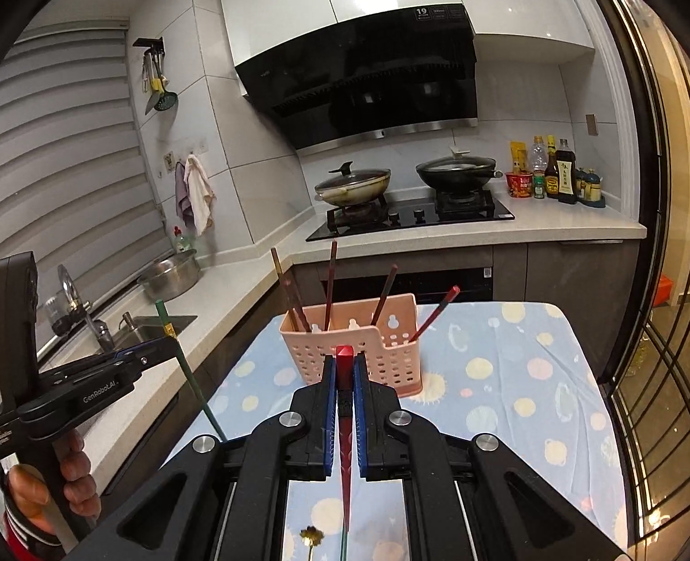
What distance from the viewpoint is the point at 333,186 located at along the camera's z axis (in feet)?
3.376

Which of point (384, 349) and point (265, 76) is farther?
point (265, 76)

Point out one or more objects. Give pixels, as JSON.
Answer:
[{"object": "red chopstick", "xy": [345, 367]}]

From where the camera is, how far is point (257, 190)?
3.392 feet

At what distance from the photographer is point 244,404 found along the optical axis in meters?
0.443

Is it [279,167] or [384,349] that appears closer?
[384,349]

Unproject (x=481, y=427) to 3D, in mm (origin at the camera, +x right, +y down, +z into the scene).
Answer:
(184, 195, 306)

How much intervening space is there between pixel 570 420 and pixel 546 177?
106.9 centimetres

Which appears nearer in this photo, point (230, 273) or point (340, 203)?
point (230, 273)

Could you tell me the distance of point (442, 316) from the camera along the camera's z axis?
536 millimetres

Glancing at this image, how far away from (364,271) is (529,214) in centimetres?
63.0

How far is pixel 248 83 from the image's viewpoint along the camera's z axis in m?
0.884

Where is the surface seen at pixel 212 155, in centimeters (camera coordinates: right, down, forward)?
(-48.0, -46.0, 87.0)

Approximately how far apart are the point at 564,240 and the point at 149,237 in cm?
157.1

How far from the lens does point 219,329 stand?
628 mm

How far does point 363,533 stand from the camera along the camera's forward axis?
8.54 inches

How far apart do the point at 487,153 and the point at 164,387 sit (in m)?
1.475

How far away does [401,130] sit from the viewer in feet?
3.707
